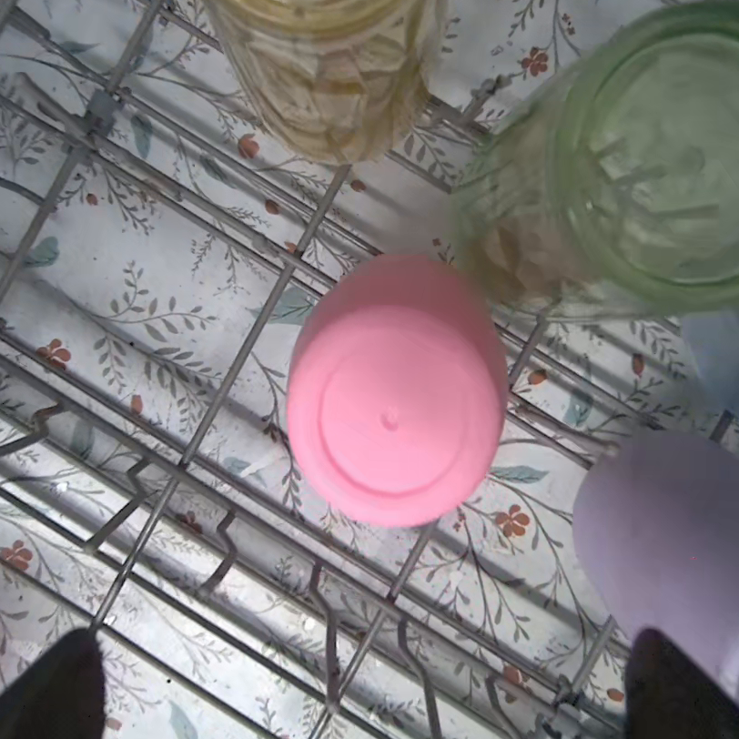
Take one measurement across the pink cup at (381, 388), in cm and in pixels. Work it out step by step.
Actual size ≈ 5.9 cm
Edge pixels: (289, 381), (505, 399)
Size in pixels = √((505 − 289)² + (399 − 381)²) = 217 px
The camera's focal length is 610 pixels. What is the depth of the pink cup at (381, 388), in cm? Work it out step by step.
Distance from the camera = focal length × actual size ÷ size in pixels = 610 × 5.9 ÷ 217 = 16.6 cm
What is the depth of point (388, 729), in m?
0.306
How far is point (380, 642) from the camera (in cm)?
30.6
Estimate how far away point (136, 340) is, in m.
0.309
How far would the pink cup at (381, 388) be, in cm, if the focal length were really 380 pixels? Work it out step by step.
Distance from the camera = focal length × actual size ÷ size in pixels = 380 × 5.9 ÷ 217 = 10.3 cm
